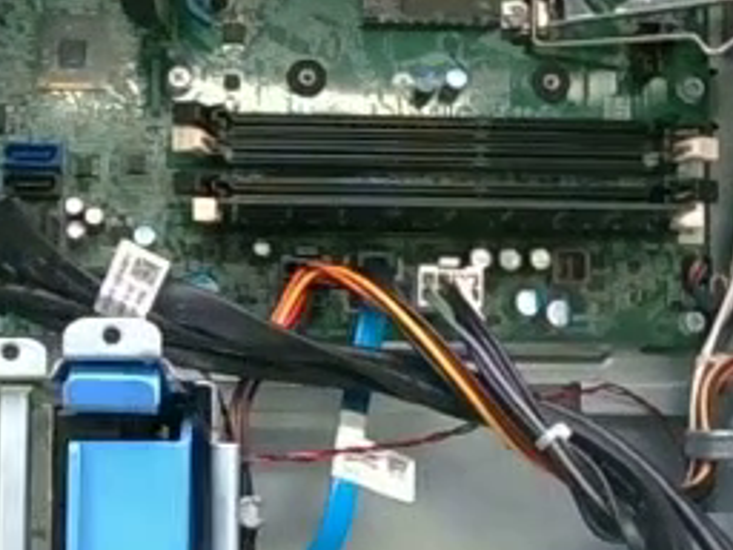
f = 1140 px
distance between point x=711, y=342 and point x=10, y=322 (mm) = 206
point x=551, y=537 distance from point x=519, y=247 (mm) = 93
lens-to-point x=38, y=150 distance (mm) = 335
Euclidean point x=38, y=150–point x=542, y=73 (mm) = 154
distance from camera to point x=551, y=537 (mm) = 362
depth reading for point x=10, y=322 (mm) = 325
